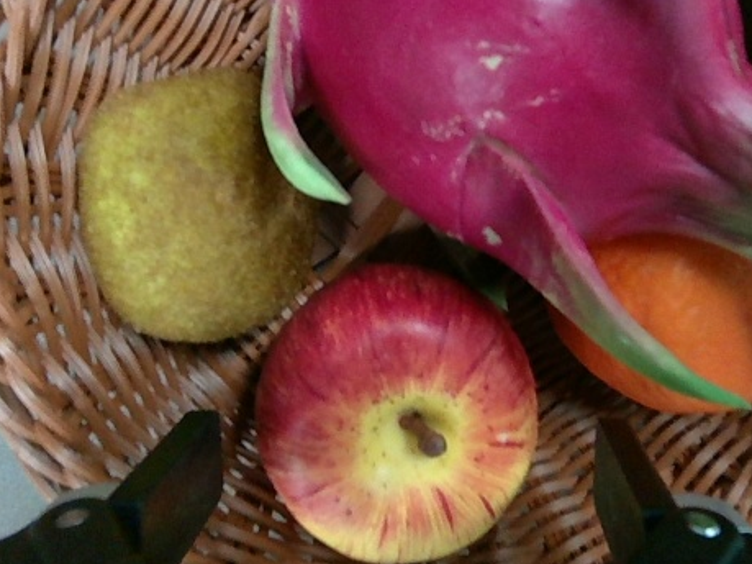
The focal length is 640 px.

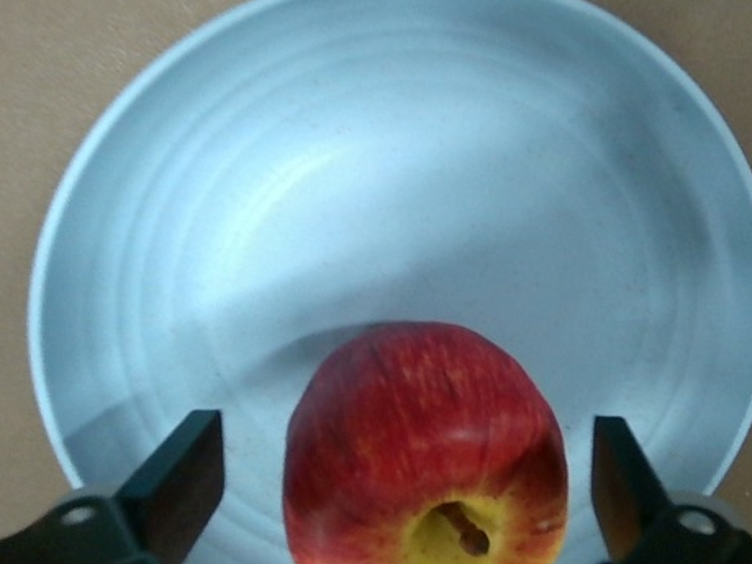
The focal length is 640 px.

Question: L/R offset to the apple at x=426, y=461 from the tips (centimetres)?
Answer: right by 0.6 cm

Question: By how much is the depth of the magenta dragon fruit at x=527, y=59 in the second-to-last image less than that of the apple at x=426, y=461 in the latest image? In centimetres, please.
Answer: 2.3 cm

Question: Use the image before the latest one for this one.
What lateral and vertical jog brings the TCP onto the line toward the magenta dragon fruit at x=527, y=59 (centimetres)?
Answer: right by 2.4 cm, up by 9.3 cm

